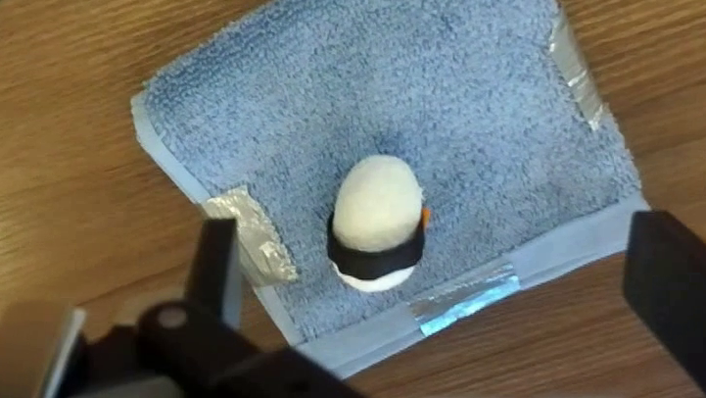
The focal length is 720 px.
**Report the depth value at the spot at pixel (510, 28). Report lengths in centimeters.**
27.4 centimeters

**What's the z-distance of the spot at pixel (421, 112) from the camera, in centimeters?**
28.8 centimeters

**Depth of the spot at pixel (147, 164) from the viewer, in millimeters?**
324 millimeters

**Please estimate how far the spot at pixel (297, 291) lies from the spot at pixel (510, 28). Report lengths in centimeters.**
14.3 centimeters

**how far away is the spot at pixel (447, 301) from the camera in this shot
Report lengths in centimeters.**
32.7 centimeters

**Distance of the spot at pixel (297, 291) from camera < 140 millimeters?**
nope

